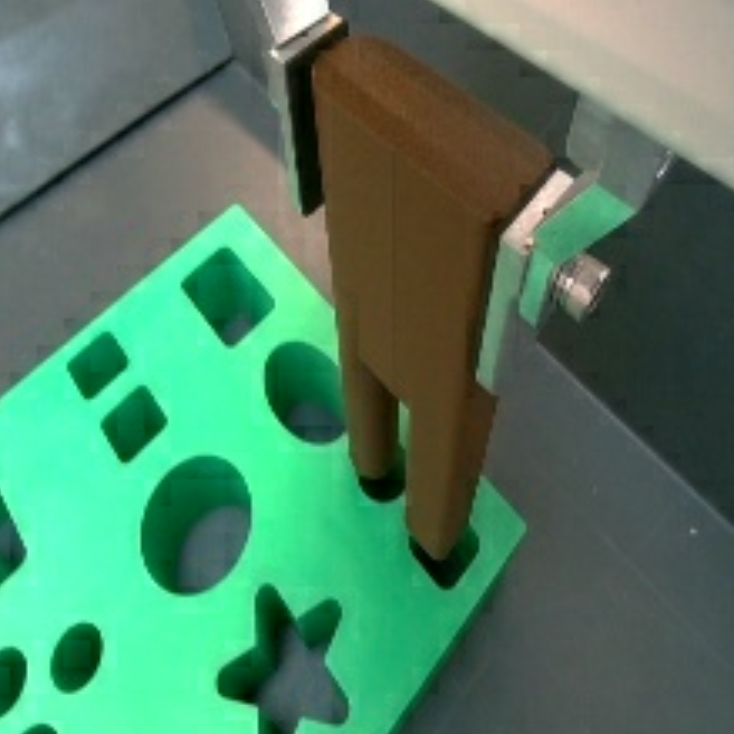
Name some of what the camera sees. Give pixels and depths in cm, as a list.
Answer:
- star (286, 671): 26.7 cm

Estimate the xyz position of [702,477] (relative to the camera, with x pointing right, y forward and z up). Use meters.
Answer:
(0.196, 0.299, -0.048)

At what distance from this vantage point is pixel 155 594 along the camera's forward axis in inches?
9.38

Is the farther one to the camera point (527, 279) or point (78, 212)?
point (78, 212)

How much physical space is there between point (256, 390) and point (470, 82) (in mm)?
180

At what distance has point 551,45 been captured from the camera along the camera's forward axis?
7.5 centimetres

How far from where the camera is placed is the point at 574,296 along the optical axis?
105 mm

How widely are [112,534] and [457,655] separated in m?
0.18

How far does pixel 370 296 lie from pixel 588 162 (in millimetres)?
74

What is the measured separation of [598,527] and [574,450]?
38 mm

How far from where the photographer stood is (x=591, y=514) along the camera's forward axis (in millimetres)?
301

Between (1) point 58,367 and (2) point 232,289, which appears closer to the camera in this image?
(1) point 58,367

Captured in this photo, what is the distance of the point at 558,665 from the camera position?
26.8cm

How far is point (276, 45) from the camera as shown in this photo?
13.2cm

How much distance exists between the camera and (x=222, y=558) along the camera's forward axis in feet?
0.96

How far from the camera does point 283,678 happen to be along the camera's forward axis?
0.27 m

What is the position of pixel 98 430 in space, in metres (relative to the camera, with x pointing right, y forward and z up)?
(-0.140, 0.274, -0.025)

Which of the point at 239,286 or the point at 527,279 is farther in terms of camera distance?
the point at 239,286
